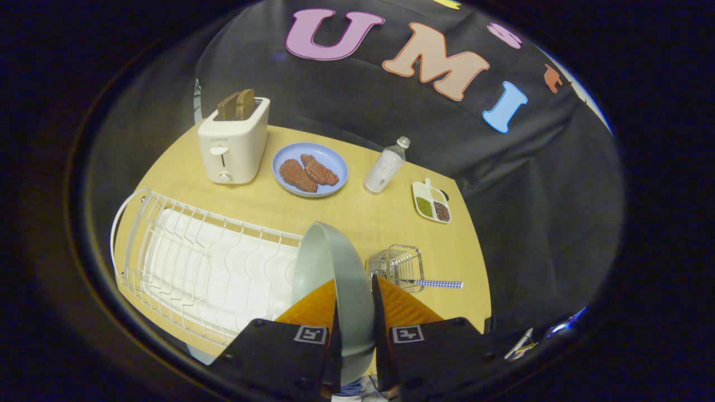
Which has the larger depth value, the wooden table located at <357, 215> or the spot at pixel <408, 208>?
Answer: The spot at pixel <408, 208>.
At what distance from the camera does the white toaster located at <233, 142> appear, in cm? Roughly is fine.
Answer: 27 centimetres.
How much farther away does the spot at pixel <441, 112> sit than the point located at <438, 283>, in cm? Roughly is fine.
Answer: 33 centimetres.
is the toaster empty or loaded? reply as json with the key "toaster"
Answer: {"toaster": "loaded"}
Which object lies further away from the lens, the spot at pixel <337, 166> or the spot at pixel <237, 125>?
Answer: The spot at pixel <337, 166>.
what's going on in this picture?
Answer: a gripper is holding a pale green dish over a light wood table set with a dish rack, a toaster, a plate of food, a bottle and a small wire basket, with big colorful letters on a dark curtain behind.
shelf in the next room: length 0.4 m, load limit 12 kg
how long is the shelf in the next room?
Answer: 0.4 m
